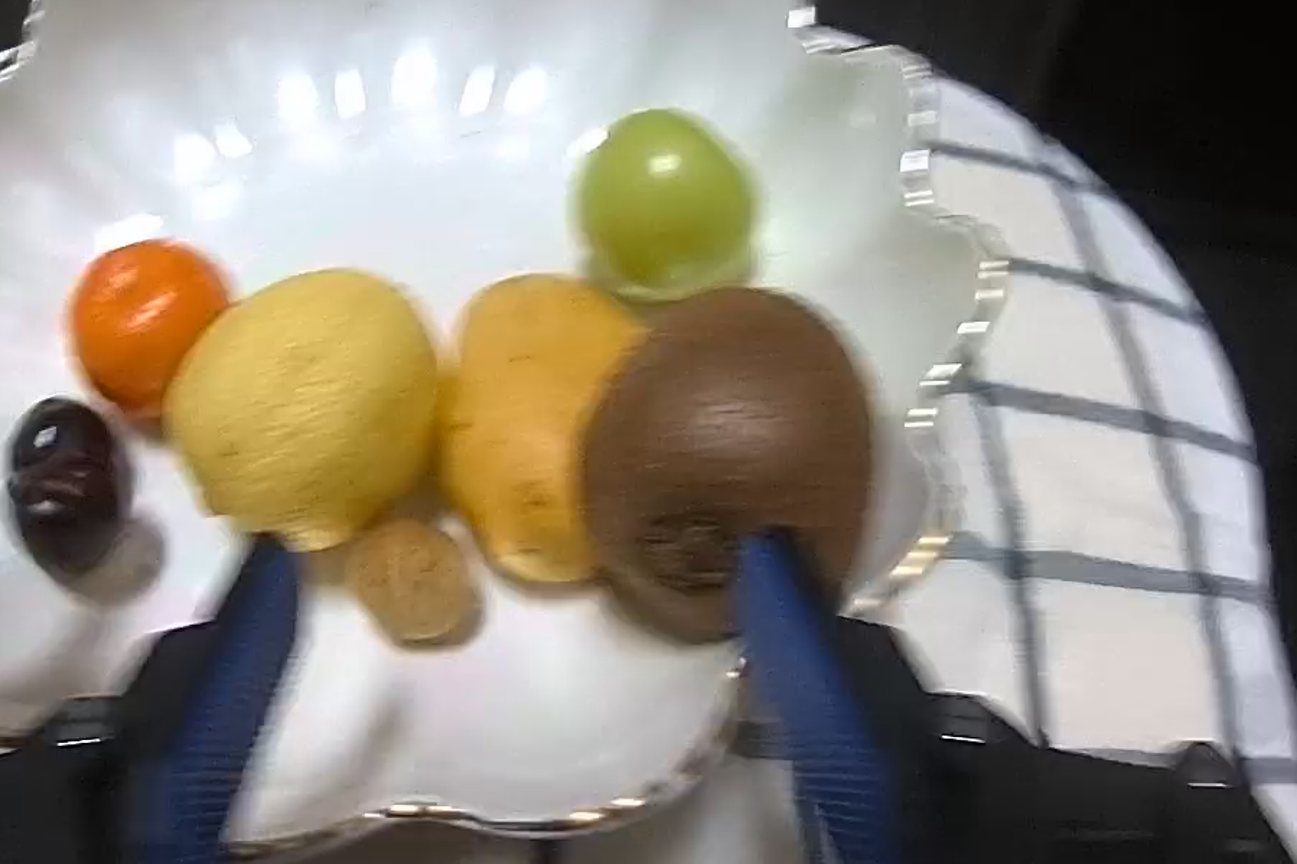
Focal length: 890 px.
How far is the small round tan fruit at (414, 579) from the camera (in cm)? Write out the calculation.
True span ~ 2.8 cm
Edge pixels: (374, 527), (459, 637)
Span in the image = sqrt((459 - 374)**2 + (637 - 527)**2) = 139 px
Depth = focal length * true span / span in the image = 890 * 2.8 / 139 = 17.9 cm
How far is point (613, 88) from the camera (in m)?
0.273
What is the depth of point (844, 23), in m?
0.742
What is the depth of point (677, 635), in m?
0.156
